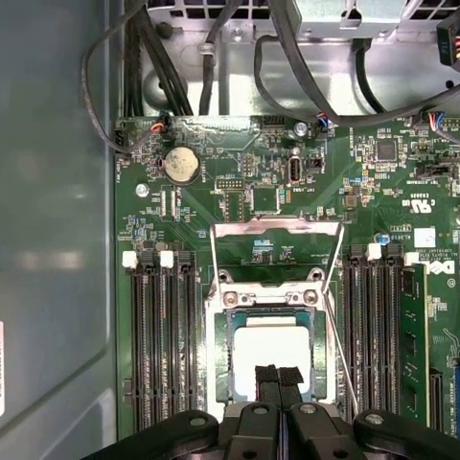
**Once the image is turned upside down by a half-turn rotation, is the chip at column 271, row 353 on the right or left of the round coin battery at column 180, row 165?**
Left.

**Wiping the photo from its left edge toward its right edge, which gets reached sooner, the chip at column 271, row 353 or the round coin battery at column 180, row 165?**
The round coin battery.

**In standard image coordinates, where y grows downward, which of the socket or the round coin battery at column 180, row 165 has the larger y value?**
The socket.

